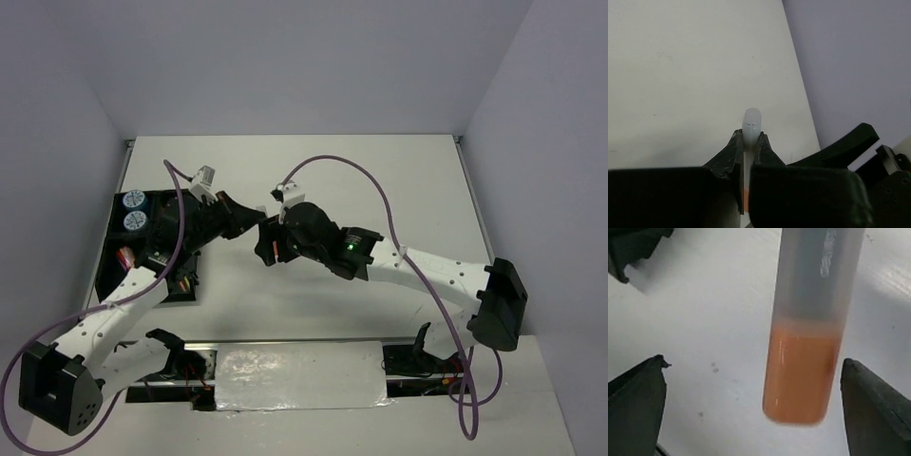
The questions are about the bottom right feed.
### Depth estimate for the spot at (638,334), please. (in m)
0.409

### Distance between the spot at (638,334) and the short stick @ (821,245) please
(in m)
0.312

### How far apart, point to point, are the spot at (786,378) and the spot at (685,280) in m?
0.267

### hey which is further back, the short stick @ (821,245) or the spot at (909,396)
spot at (909,396)

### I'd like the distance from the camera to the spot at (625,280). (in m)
0.387

